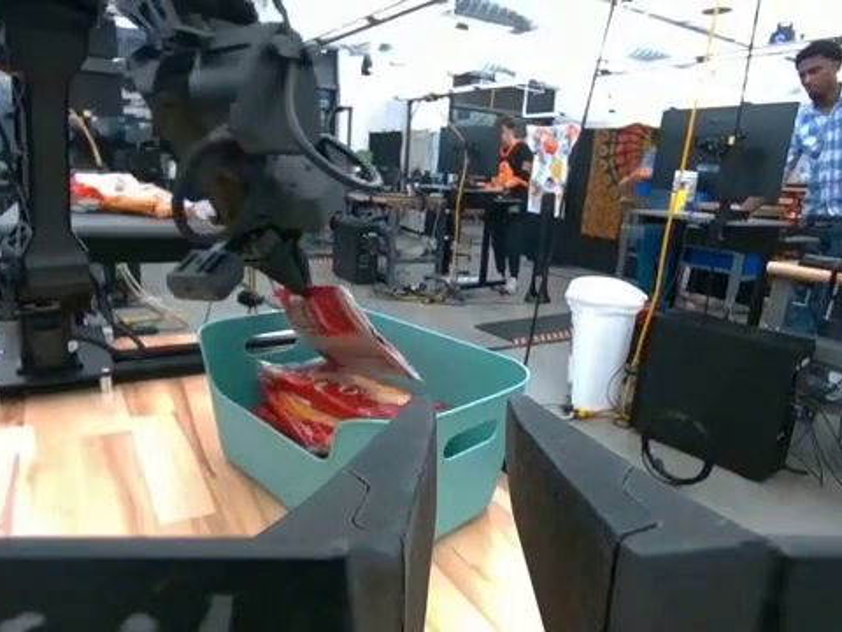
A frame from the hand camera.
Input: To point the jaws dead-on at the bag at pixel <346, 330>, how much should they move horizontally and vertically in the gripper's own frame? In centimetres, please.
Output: 7.7 to the left, 12.8 down
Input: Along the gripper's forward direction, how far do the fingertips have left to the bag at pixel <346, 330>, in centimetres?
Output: 36.3
